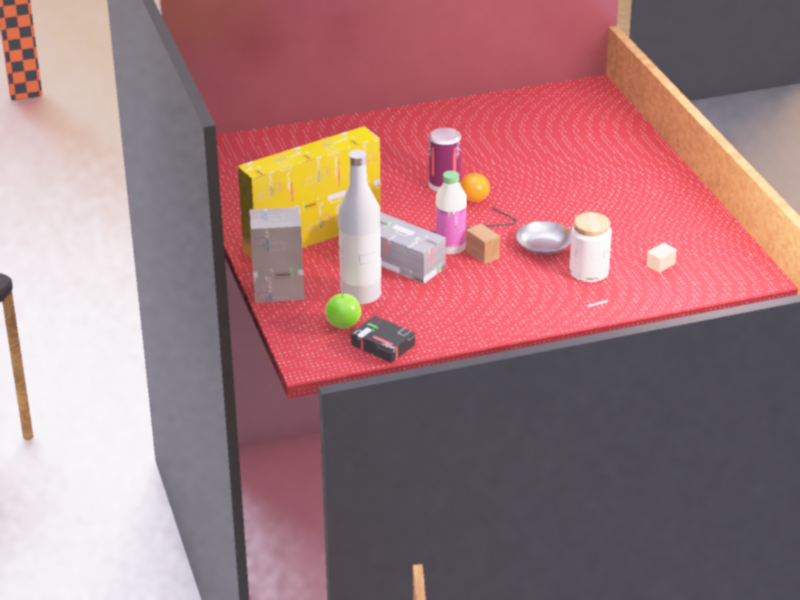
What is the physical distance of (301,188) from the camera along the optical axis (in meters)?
3.615

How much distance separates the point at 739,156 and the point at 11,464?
1.915 m

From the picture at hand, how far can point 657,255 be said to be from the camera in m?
3.591

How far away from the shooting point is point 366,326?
3410 mm

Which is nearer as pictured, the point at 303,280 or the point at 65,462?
the point at 303,280

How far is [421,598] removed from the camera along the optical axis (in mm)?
2739

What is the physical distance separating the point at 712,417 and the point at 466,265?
616 mm

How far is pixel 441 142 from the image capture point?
3.793m

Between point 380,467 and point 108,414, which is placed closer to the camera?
point 380,467

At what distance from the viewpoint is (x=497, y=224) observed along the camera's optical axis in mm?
3748

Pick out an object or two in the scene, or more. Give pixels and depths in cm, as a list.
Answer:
- box (410, 249): 355.7 cm

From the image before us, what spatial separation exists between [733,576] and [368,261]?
902mm

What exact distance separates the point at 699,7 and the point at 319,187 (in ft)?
8.393

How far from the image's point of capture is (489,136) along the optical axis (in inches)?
159.86

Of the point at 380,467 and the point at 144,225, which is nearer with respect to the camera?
the point at 380,467

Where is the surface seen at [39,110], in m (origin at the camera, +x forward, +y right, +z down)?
(6.016, -1.158, -0.609)

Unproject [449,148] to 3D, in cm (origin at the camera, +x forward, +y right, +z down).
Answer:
(379.8, 10.0, -30.7)

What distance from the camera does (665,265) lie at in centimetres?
360.7
